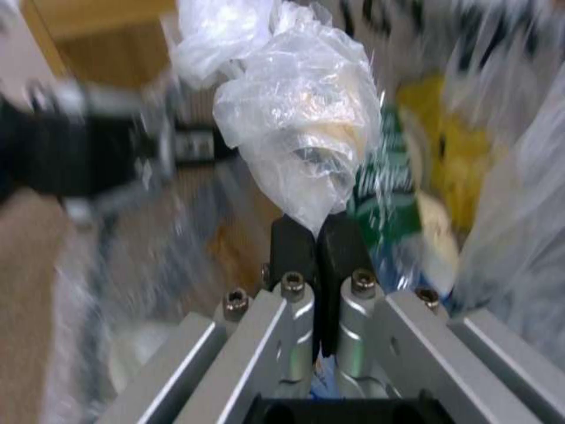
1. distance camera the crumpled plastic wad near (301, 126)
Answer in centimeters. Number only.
10.9
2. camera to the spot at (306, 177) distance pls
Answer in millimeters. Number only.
114
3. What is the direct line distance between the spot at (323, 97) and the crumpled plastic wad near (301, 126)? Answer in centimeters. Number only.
1.4
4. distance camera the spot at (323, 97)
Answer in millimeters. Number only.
113
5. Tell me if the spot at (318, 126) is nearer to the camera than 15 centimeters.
Yes.
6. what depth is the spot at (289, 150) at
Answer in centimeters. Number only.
11.2
